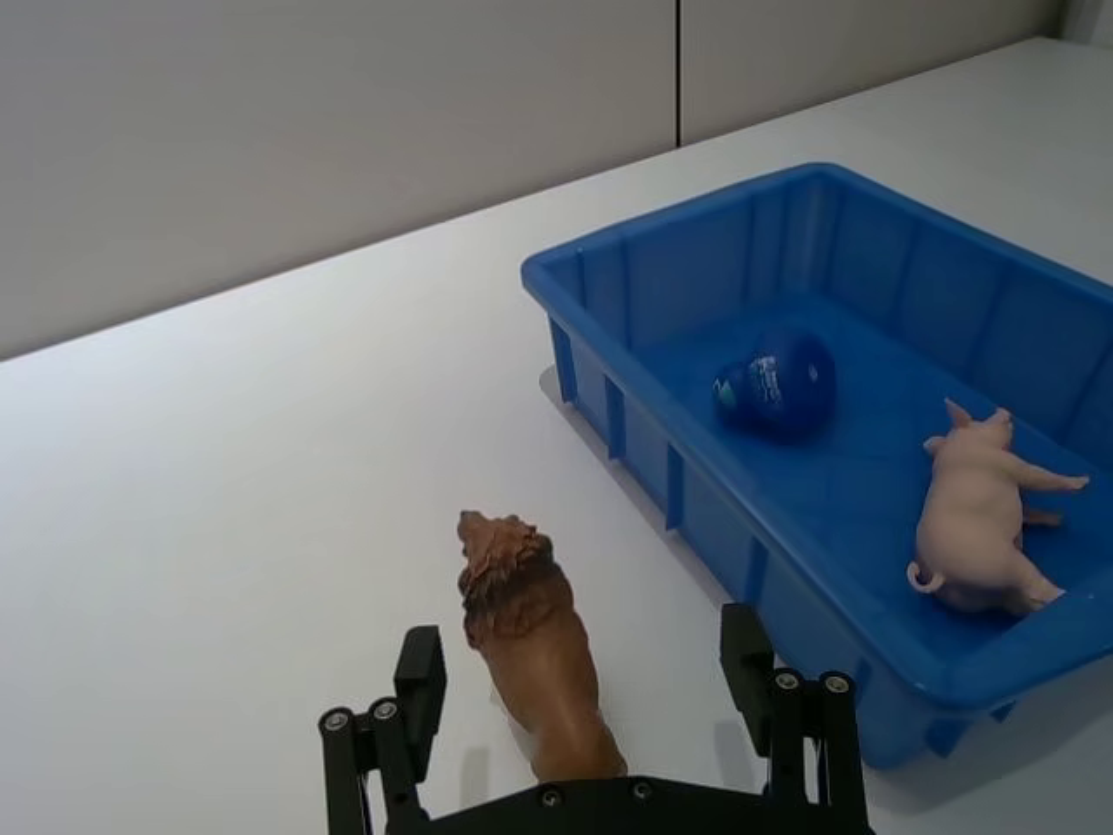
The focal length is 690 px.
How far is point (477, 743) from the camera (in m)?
0.225
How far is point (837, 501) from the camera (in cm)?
27.5
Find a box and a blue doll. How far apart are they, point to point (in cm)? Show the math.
Box: pixel (600, 333), depth ≈ 25.9 cm
Blue doll: pixel (774, 385), depth ≈ 28.0 cm
Gap in the image plane ≈ 7.5 cm
Depth gap = 28.0 - 25.9 = 2.1 cm
Distance = √(gap in the image plane² + depth gap²) = √(7.5² + 2.1²) = 7.8 cm
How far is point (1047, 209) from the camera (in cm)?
44.1
